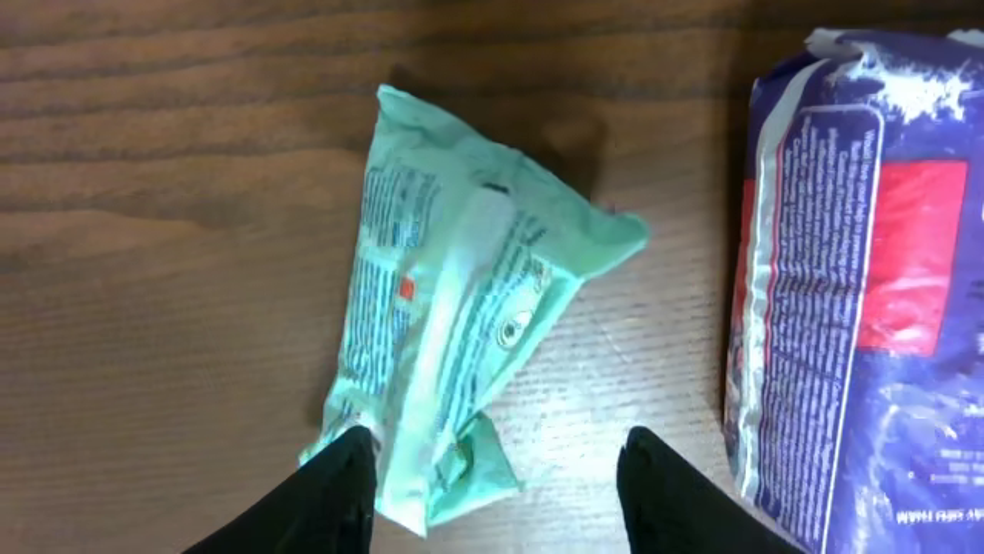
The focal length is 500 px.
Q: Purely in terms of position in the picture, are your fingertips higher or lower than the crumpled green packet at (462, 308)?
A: lower
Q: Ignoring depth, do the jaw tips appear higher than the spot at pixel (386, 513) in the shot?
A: yes
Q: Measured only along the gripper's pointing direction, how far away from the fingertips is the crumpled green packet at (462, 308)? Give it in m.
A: roughly 0.034 meters
